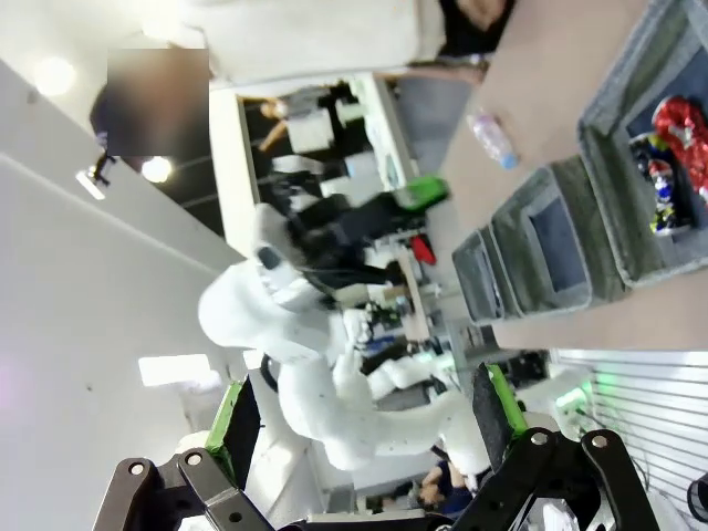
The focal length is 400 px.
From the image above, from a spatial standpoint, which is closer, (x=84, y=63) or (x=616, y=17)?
(x=616, y=17)

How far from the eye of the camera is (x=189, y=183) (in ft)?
20.720

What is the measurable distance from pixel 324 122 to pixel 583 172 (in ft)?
16.458

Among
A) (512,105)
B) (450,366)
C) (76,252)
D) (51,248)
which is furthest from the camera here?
(450,366)

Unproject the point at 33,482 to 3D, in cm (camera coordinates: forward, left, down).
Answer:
(111.2, 130.1, 85.2)

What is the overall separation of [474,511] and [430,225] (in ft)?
16.283

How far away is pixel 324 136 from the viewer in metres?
5.217

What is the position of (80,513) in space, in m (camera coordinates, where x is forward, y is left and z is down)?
(1.309, 1.243, 1.095)

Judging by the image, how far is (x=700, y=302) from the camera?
348mm

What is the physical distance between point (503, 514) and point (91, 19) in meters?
3.412

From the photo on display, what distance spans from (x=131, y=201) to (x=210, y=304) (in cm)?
263.5

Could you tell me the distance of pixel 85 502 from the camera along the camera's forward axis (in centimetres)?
137.5

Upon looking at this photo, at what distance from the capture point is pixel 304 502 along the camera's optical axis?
441.0 centimetres

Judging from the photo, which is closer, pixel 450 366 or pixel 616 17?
pixel 616 17

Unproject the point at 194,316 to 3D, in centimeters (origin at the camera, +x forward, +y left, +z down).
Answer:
(330.9, 135.8, 36.4)

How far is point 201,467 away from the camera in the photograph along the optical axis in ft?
0.326

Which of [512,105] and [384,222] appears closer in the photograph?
[384,222]

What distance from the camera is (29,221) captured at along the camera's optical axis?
1527mm

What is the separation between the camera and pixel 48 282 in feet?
5.259

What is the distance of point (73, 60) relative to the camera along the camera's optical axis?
2.260 metres

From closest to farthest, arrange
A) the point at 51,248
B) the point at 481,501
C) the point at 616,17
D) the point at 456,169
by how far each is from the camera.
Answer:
the point at 481,501 < the point at 616,17 < the point at 456,169 < the point at 51,248

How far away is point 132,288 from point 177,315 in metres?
0.635

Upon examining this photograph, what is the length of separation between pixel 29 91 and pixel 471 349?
3.148 meters
